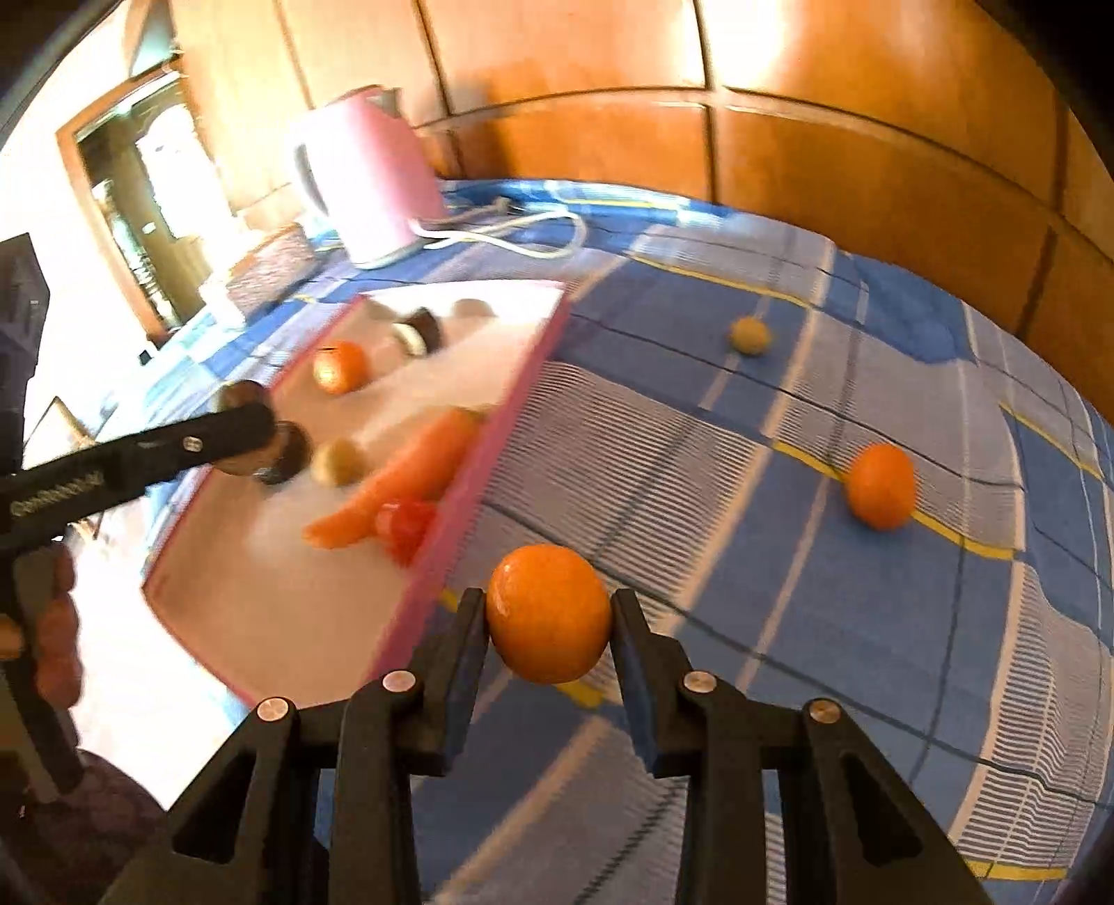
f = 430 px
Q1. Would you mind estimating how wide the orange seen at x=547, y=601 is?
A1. 3.3cm

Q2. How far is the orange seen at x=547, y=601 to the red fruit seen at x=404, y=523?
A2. 9.2cm

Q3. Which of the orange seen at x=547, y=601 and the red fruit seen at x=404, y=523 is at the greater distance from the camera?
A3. the red fruit

